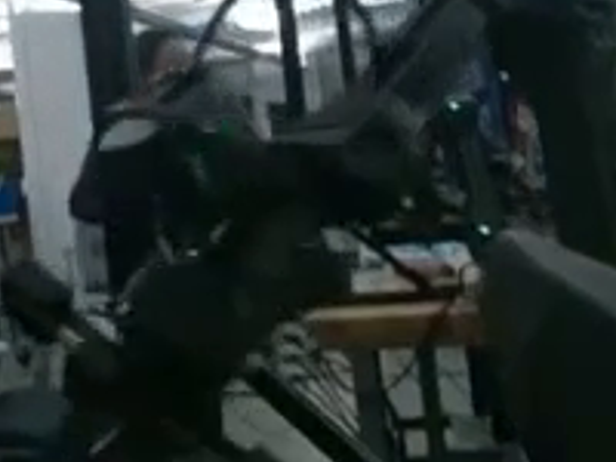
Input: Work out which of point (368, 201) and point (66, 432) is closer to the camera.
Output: Point (66, 432) is nearer.
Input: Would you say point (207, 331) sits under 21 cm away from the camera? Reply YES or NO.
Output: NO.
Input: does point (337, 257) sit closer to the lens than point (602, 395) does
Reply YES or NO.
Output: NO.
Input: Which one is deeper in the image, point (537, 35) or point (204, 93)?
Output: Point (537, 35) is deeper.
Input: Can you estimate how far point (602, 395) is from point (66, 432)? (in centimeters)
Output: Best guess: 40.0 cm.
